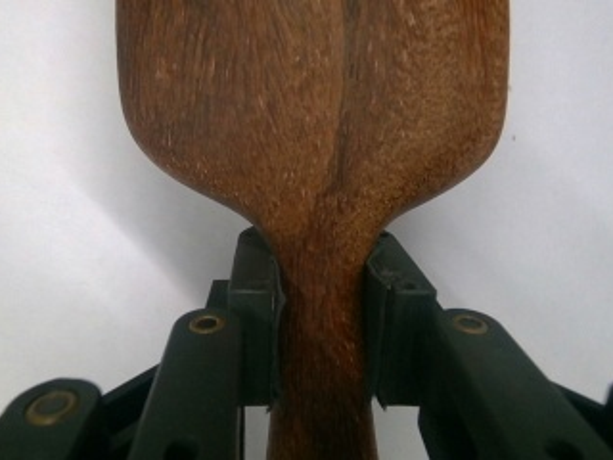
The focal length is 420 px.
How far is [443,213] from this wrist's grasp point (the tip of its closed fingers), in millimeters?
48

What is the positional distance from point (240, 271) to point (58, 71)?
0.309ft

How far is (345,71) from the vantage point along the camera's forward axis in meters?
0.072

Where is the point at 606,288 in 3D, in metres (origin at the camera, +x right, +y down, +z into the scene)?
(0.096, 0.019, 0.139)

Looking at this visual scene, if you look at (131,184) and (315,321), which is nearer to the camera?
(315,321)

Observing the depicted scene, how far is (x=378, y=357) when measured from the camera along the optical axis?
7.6 centimetres

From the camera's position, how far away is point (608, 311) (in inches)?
5.45

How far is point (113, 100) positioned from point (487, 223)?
122 mm

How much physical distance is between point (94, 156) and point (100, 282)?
3.7cm

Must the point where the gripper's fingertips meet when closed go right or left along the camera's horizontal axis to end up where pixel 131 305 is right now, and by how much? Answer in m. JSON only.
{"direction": "left", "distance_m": 0.051}

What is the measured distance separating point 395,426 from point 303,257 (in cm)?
6.5

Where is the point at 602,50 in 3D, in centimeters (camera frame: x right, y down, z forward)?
(10.1, -6.1, 14.9)

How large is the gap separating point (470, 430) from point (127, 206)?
10.3 cm

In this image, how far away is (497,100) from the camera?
0.075 meters

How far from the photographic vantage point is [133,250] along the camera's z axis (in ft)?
0.387

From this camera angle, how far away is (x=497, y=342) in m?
0.065

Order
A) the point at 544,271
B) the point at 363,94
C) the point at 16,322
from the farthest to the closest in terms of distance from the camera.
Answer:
the point at 544,271
the point at 16,322
the point at 363,94

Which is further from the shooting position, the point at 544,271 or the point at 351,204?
the point at 544,271

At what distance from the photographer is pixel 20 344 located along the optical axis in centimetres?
11.1

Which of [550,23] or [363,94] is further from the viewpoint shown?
[550,23]

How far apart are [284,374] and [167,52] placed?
62 mm

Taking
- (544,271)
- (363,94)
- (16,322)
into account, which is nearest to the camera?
(363,94)

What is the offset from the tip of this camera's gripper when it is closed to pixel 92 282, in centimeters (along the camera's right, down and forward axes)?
(-6.2, 0.9, 0.3)

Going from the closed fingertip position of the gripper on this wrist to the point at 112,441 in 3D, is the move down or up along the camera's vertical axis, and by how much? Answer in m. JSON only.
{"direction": "down", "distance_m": 0.023}

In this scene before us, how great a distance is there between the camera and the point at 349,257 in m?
0.080

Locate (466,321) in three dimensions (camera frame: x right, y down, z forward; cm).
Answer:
(2.6, 1.5, 7.0)

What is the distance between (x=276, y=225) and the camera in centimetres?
7.9
